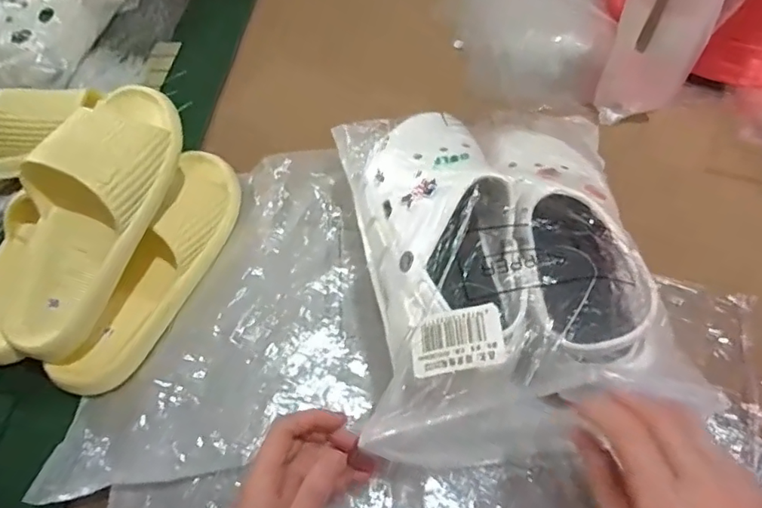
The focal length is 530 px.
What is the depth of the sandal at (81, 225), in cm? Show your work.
Edge pixels: (149, 88), (8, 343)
True size ~ 25.5 cm
Apparent size = sqrt((149 - 8)**2 + (343 - 88)**2) = 291 px
Distance = focal length * true size / apparent size = 530 * 25.5 / 291 = 46.4 cm
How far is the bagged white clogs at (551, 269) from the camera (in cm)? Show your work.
Edge pixels: (376, 404), (721, 404)
True size ~ 25.5 cm
Apparent size = 721 - 376 = 345 px
Distance = focal length * true size / apparent size = 530 * 25.5 / 345 = 39.2 cm
